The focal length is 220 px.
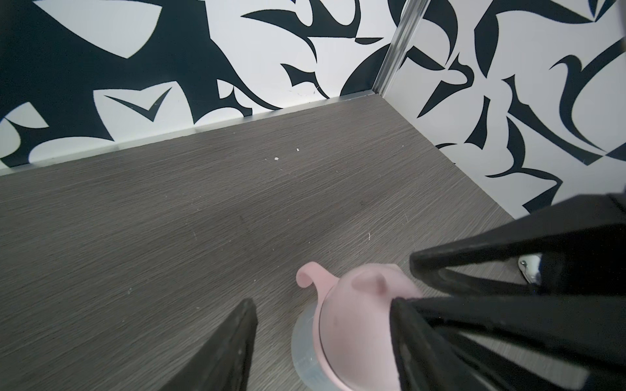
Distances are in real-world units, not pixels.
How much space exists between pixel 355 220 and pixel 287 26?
35.7 cm

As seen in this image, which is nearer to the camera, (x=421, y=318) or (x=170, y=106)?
(x=421, y=318)

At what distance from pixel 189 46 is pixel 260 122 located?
6.59 inches

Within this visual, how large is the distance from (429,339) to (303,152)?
1.319ft

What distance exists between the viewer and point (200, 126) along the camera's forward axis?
421 mm

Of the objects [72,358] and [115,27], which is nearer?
[72,358]

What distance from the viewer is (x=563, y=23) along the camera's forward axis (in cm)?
37.6

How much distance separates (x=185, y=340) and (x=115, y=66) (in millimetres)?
346

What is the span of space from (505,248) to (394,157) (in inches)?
17.23

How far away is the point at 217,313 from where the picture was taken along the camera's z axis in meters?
0.253

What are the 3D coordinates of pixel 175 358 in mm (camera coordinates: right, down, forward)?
(-146, 163, 223)

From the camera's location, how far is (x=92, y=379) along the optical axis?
7.94 inches

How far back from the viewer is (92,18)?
0.860 feet

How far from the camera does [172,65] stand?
340 millimetres

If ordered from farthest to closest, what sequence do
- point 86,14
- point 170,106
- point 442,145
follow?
point 442,145
point 170,106
point 86,14

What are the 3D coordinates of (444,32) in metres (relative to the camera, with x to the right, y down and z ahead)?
(0.300, -0.350, 0.525)

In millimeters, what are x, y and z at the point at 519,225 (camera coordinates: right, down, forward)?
(84, 15, 92)

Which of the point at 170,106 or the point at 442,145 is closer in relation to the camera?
the point at 170,106

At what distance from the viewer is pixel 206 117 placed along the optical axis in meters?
0.426

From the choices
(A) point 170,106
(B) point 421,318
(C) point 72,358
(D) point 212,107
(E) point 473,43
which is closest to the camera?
(B) point 421,318

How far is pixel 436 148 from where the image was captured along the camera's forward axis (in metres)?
0.574

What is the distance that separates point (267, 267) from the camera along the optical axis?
0.297m

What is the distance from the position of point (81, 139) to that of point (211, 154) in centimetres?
17.9
